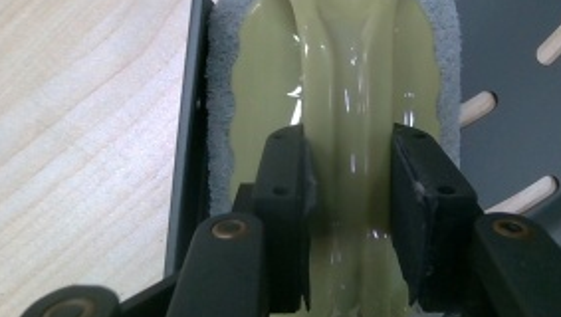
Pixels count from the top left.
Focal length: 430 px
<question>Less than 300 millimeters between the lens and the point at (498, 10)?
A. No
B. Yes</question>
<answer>B</answer>
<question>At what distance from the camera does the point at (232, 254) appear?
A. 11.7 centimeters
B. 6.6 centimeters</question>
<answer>B</answer>
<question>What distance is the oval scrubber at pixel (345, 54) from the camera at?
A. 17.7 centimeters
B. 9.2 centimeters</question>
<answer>B</answer>
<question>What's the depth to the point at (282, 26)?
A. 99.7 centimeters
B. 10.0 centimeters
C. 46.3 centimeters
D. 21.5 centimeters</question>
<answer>B</answer>
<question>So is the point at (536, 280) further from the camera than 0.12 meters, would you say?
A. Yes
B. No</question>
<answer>B</answer>
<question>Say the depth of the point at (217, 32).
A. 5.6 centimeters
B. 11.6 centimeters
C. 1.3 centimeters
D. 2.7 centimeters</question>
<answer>B</answer>
